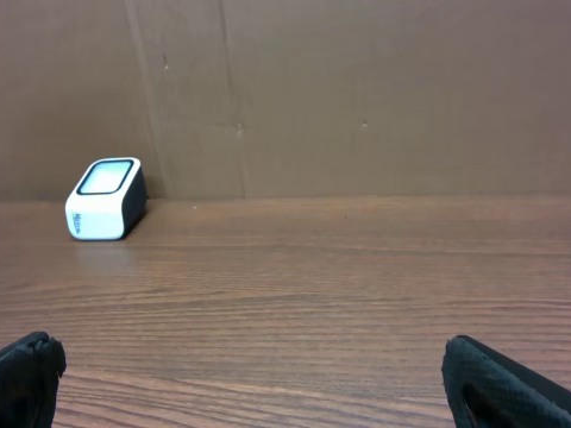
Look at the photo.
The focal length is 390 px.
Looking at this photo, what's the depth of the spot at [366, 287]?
41.4 centimeters
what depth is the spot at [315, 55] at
54.7 centimeters
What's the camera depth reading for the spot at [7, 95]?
64.3 centimeters
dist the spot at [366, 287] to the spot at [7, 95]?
68.3 centimeters
